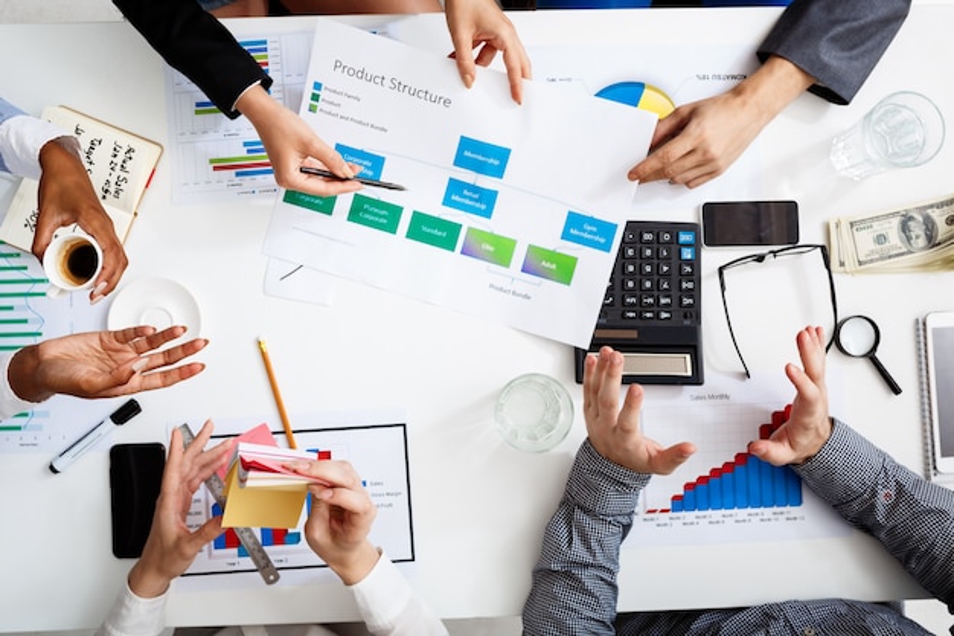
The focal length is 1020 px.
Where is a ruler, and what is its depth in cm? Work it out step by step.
Position in the image: (240, 531)
Edges: (180, 426), (275, 581)
Apparent span = sqrt((275 - 180)^2 + (581 - 426)^2) = 182 px
Actual span: about 21.8 cm
Distance = focal length * actual span / apparent span = 1020 * 21.8 / 182 = 122.2 cm
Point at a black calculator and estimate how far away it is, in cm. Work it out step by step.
Position in the image: (654, 305)
Edges: (645, 383), (663, 221)
Apparent span = sqrt((663 - 645)^2 + (383 - 221)^2) = 163 px
Actual span: about 19.3 cm
Distance = focal length * actual span / apparent span = 1020 * 19.3 / 163 = 120.8 cm
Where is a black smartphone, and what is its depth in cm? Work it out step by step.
Position in the image: (134, 494)
Edges: (125, 557), (140, 444)
Apparent span = sqrt((140 - 125)^2 + (557 - 444)^2) = 114 px
Actual span: about 13.6 cm
Distance = focal length * actual span / apparent span = 1020 * 13.6 / 114 = 121.7 cm
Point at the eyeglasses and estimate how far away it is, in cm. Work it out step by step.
Position in the image: (774, 256)
Edges: (726, 310), (829, 263)
Apparent span = sqrt((829 - 726)^2 + (310 - 263)^2) = 113 px
Actual span: about 13.6 cm
Distance = focal length * actual span / apparent span = 1020 * 13.6 / 113 = 122.8 cm
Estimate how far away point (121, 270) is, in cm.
120.1
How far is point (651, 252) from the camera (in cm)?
120.2
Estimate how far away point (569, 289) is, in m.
1.202
